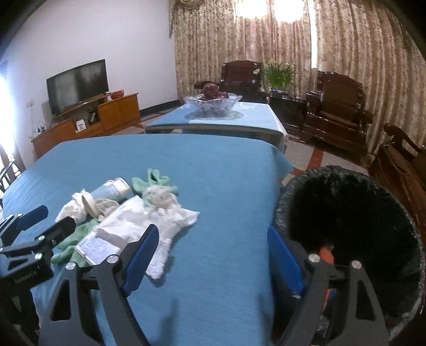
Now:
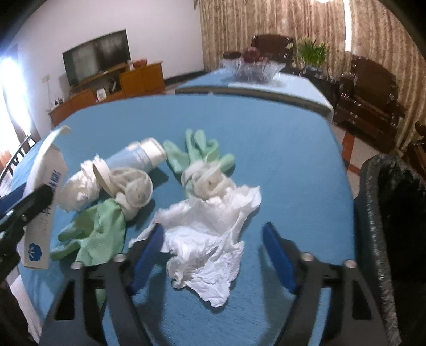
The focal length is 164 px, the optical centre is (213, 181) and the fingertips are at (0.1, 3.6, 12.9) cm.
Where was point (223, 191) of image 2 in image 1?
[170, 204]
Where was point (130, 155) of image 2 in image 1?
[106, 189]
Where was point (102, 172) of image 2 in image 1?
[89, 201]
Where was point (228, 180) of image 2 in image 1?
[174, 198]
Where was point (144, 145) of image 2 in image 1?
[115, 182]
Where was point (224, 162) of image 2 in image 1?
[172, 189]
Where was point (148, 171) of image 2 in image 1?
[118, 201]
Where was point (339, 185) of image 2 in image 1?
[263, 201]
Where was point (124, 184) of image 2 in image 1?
[103, 209]
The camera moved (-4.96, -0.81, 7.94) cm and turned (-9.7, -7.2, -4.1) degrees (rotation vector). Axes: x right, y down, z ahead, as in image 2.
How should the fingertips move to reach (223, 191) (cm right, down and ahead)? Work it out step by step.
Same point in image 1: (170, 204)
Lens distortion: too large to triangulate
Depth by eye ≈ 13.4 cm
Right of the camera = (x - centre x) × depth / focal length = (223 - 213) × 13.4 / 164 = 0.8 cm
Down from the camera = (y - centre y) × depth / focal length = (191 - 181) × 13.4 / 164 = 0.8 cm
From the fingertips = (right, down, depth) - fingertips = (0.8, 0.8, 13.4) - (0.1, 3.6, 12.9) = (0.7, -2.8, 0.5) cm
Is that point where the fingertips would close? no
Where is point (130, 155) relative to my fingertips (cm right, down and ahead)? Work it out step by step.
Same point in image 1: (106, 189)
Lens distortion: too large to triangulate
Depth by eye ≈ 15.7 cm
Right of the camera ≈ -8.7 cm
Down from the camera ≈ -2.8 cm
From the fingertips = (right, down, depth) - fingertips = (-8.7, -2.8, 15.7) - (0.1, 3.6, 12.9) = (-8.8, -6.4, 2.8) cm
Is that point where the fingertips would close? no
